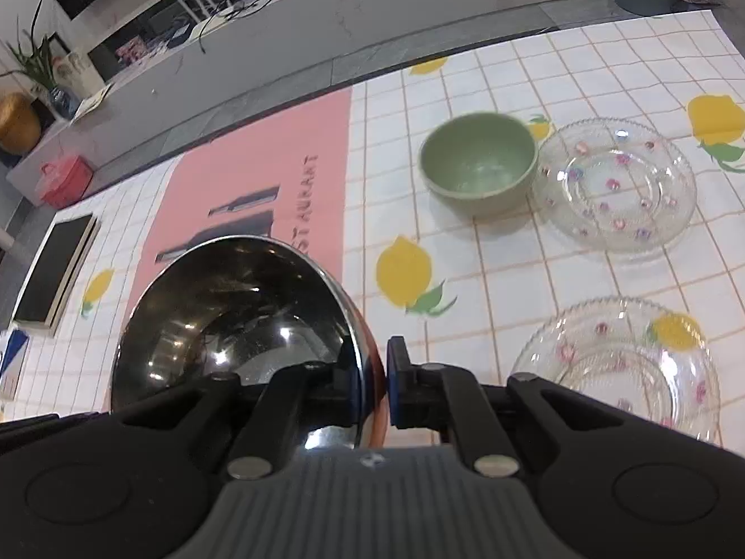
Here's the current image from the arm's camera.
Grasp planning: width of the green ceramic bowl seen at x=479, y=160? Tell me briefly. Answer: The green ceramic bowl seen at x=479, y=160 measures 0.097 metres across.
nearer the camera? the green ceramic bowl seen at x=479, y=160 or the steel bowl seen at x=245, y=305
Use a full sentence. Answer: From the camera's viewpoint, the closer of the green ceramic bowl seen at x=479, y=160 and the steel bowl seen at x=245, y=305 is the steel bowl.
